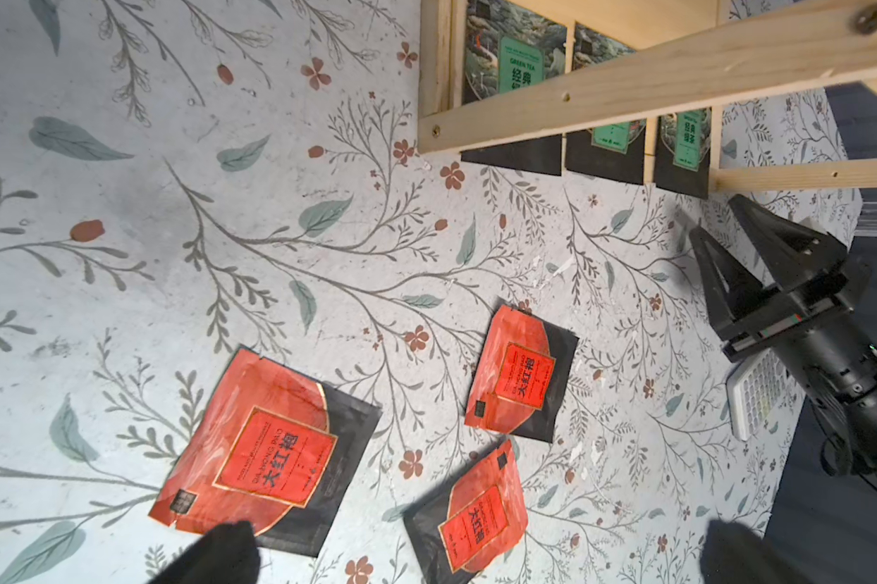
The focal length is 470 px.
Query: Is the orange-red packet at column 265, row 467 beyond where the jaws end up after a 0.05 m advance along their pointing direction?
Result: yep
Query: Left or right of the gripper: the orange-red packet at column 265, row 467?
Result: left
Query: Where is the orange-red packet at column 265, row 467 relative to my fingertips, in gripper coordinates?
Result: 0.105 m to the left, 0.099 m down, 0.110 m forward
